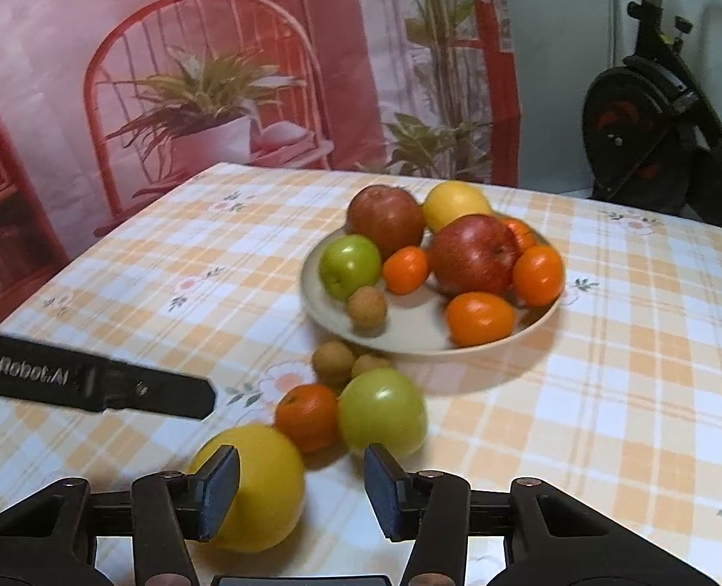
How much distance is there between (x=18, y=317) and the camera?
411 millimetres

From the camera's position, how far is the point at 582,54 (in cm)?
124.3

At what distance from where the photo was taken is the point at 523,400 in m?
0.243

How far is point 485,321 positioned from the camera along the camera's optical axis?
0.258m

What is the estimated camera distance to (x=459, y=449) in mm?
223

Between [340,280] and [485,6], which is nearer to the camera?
[340,280]

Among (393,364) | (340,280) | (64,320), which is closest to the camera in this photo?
(393,364)

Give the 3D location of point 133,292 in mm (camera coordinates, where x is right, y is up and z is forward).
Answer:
(-224, 5, 404)

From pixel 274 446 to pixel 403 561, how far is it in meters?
0.081

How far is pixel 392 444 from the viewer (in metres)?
0.200

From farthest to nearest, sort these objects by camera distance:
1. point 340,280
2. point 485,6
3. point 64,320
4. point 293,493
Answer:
1. point 485,6
2. point 64,320
3. point 340,280
4. point 293,493

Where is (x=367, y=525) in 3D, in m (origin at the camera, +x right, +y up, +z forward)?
(0.005, -0.110, 0.195)

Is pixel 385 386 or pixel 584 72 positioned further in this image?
pixel 584 72

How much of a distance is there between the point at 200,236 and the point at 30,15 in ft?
1.623

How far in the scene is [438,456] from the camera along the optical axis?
8.73 inches

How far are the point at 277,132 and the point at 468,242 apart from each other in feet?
1.934

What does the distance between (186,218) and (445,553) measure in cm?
53.7

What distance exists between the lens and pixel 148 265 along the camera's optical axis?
44.6 cm

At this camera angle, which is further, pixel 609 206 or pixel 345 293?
pixel 609 206

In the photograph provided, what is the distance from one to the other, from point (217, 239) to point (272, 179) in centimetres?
16.5

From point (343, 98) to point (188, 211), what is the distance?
1.343 feet

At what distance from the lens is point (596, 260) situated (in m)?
0.348

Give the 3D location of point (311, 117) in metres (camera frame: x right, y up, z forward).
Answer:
(-0.084, 0.329, 0.787)
